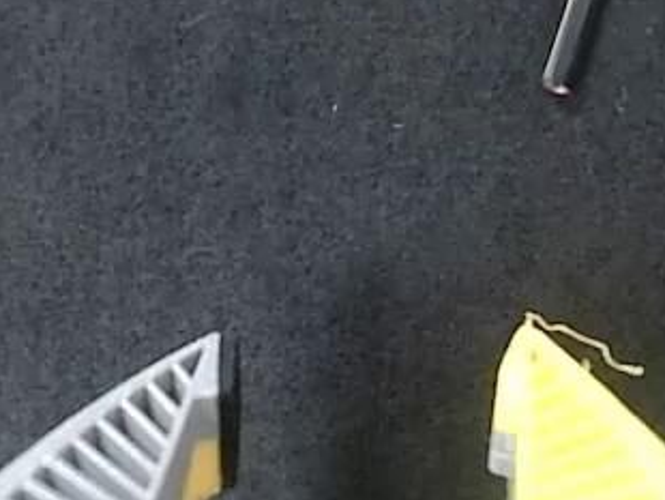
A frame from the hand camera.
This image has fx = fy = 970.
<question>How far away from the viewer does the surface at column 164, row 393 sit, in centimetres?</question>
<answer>around 11.0cm</answer>
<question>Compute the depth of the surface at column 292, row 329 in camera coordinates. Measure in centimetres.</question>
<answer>around 14.2cm</answer>
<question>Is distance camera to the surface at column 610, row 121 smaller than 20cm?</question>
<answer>yes</answer>
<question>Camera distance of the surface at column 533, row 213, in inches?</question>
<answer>around 5.5in</answer>
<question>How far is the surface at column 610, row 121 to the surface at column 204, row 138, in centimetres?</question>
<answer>around 5.9cm</answer>
